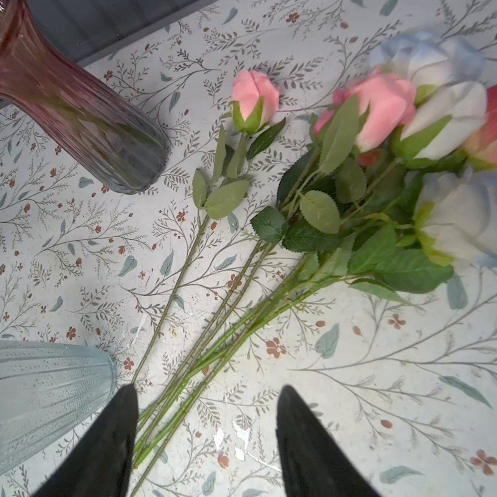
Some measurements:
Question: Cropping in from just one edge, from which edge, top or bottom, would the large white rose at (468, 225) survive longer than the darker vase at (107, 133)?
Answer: top

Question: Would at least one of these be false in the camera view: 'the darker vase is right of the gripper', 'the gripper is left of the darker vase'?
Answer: yes

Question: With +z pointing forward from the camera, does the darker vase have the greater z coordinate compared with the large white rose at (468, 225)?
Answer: yes

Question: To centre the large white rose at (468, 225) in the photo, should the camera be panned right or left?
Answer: right

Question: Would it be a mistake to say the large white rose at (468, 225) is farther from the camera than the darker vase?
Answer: yes

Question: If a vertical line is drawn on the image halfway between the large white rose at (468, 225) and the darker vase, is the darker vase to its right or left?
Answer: left

